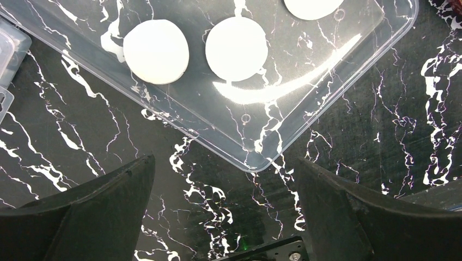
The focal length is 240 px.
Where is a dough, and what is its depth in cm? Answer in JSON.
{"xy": [156, 51], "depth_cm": 22.4}
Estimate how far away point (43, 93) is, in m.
0.24
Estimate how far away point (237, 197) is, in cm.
33.6
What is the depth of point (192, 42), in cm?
23.5
